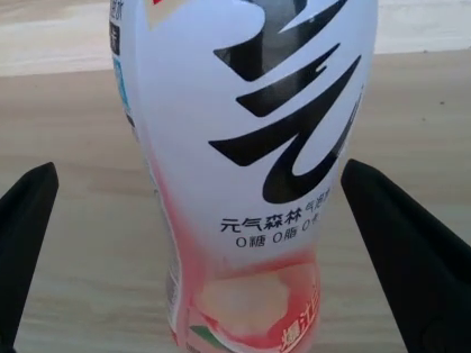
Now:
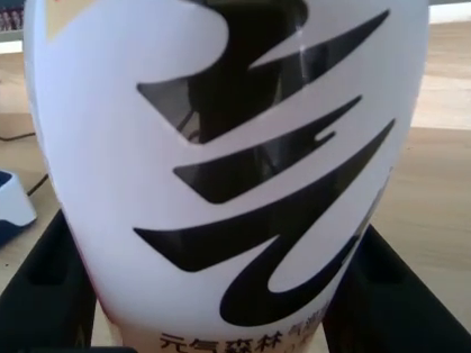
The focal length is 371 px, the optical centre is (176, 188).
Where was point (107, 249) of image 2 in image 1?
moved
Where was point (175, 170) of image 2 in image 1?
moved
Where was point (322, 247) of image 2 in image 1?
moved
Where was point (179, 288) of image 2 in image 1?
moved
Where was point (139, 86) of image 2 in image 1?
moved
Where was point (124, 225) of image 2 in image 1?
moved
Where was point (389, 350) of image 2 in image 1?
on the gripper
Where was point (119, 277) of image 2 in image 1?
moved
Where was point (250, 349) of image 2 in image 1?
on the gripper
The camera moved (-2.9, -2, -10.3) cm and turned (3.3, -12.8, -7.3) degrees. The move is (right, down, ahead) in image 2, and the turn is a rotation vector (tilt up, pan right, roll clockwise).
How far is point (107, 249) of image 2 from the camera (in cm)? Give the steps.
Match in image 1: it moved, so can't triangulate
Depth by eye ≈ 7.1 cm
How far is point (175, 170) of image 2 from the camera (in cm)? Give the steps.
Match in image 1: it moved, so can't triangulate
Depth by eye ≈ 5.8 cm
